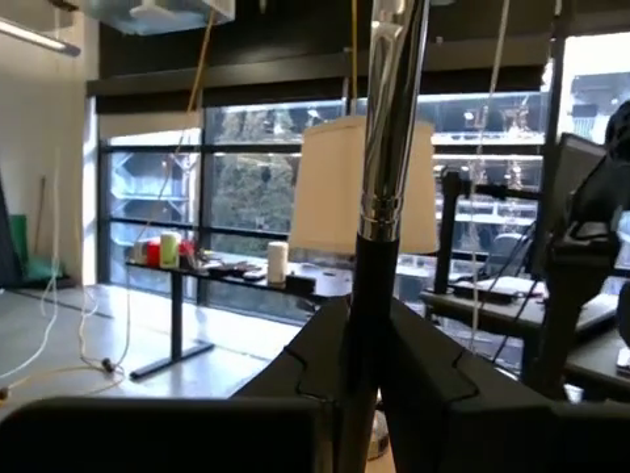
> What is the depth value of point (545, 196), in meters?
From the viewpoint of this photo, point (545, 196) is 1.091 meters away.
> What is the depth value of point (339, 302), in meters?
From the viewpoint of this photo, point (339, 302) is 0.100 meters away.
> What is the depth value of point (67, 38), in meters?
From the viewpoint of this photo, point (67, 38) is 4.256 meters away.
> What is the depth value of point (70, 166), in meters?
From the viewpoint of this photo, point (70, 166) is 4.637 meters away.
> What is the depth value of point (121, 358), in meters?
From the viewpoint of this photo, point (121, 358) is 3.095 meters away.
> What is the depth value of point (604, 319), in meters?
From the viewpoint of this photo, point (604, 319) is 1.249 meters away.
